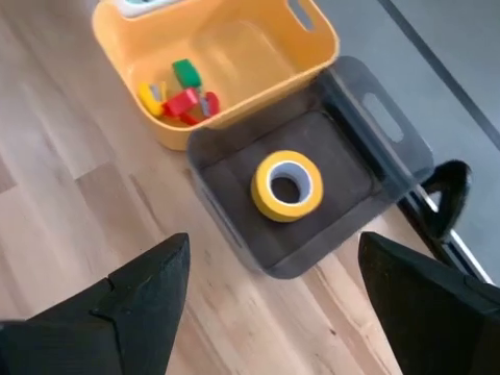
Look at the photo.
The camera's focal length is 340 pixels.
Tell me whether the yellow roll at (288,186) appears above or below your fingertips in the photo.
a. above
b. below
a

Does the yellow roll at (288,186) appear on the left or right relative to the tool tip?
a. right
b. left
a

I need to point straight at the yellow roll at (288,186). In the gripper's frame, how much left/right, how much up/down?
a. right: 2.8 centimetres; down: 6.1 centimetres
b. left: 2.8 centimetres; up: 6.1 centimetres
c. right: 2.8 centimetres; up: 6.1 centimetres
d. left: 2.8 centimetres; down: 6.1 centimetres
a

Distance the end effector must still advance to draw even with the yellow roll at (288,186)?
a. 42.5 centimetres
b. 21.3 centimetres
b

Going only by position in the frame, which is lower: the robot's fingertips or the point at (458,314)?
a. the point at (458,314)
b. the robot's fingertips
a

